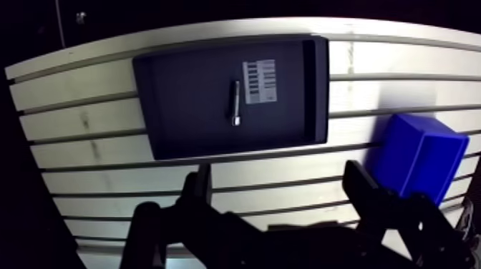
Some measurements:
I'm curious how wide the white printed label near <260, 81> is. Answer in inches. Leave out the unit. 1.4
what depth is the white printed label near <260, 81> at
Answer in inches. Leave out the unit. 12.1
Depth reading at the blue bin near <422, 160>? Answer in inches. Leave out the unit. 14.2
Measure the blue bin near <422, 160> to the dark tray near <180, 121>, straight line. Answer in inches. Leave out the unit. 14.7
